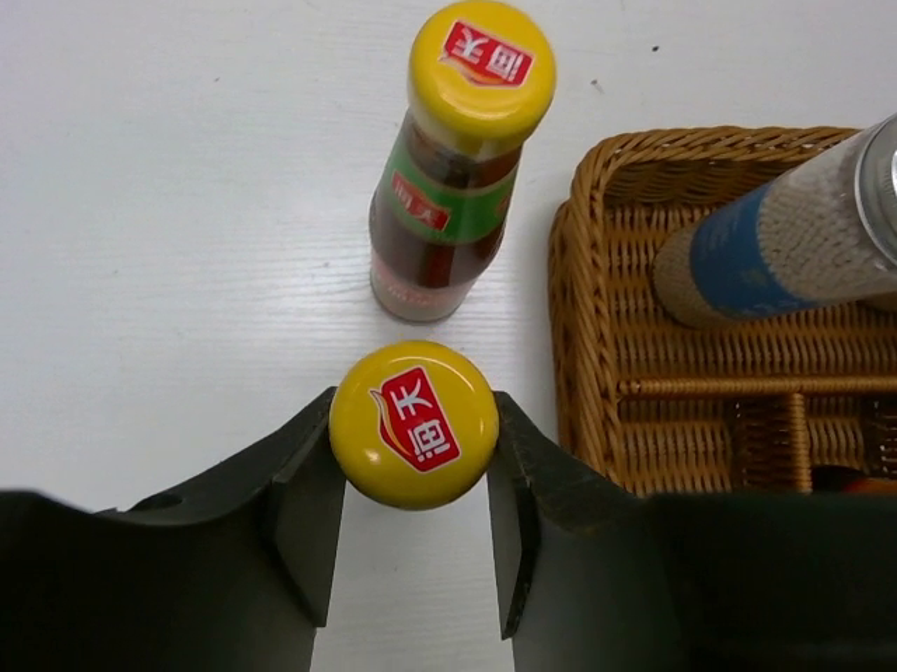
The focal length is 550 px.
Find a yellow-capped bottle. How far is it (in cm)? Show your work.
Position in the image: (412, 409)
Endpoints: (330, 425), (498, 425)
Size in pixels = 498 - 330 = 168 px
True size: about 3.5 cm
Distance = focal length * true size / size in pixels = 550 * 3.5 / 168 = 11.5 cm
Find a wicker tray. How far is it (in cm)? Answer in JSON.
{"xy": [690, 419], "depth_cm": 30.4}
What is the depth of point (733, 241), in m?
0.238
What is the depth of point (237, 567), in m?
0.067
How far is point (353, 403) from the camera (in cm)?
11.7
